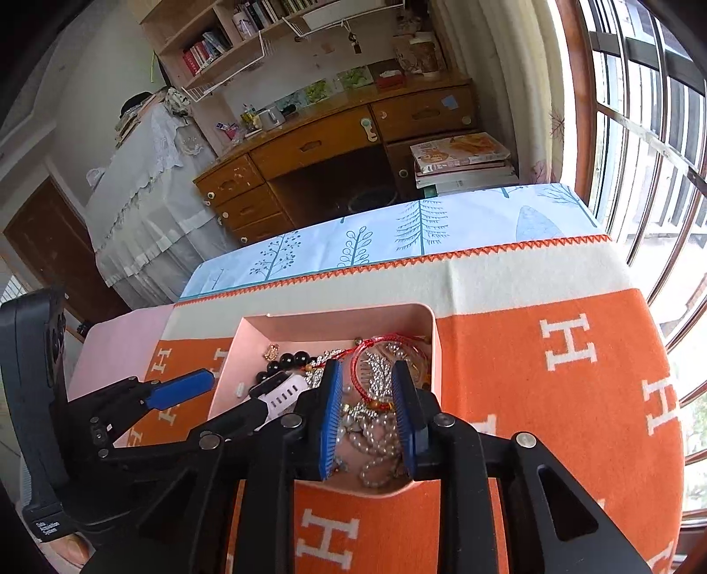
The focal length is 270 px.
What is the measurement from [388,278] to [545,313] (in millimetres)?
154

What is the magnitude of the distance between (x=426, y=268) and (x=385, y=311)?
0.291 feet

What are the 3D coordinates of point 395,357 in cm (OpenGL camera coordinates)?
(2.4, -4.3, -20.9)

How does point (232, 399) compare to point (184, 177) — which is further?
point (184, 177)

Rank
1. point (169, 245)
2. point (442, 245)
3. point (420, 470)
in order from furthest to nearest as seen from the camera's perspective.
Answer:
1. point (169, 245)
2. point (442, 245)
3. point (420, 470)

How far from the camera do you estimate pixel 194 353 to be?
12.47 inches

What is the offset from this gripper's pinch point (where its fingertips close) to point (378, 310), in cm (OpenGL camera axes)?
(0.9, 3.1, -6.9)

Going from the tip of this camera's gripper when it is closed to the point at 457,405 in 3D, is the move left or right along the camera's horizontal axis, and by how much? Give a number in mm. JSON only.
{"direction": "right", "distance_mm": 65}

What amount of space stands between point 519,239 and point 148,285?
203.8cm

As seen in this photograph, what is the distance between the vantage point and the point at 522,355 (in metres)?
0.177

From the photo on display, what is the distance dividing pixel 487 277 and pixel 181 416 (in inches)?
14.79

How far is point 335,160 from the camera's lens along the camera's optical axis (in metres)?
1.024

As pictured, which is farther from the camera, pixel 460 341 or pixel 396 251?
pixel 396 251

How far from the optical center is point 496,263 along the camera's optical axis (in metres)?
0.236

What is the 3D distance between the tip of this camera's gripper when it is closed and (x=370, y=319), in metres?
0.082

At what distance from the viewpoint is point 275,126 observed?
2.979 feet

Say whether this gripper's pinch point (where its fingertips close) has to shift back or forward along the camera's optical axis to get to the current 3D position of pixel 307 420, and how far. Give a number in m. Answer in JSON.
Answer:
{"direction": "back", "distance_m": 0.049}

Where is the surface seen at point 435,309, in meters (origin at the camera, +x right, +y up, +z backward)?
(0.061, -0.006, -0.231)

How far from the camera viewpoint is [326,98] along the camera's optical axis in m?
1.106

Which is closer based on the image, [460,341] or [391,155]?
[460,341]

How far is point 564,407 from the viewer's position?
0.463ft

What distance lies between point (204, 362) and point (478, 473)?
13.34 inches

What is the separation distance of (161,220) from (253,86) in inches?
34.26

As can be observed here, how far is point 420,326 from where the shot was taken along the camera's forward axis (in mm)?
202

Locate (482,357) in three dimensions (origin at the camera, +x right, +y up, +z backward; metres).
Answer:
(0.089, -0.042, -0.190)

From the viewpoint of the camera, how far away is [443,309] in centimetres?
22.8

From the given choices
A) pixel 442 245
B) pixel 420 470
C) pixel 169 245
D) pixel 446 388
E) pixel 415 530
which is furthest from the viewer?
pixel 169 245
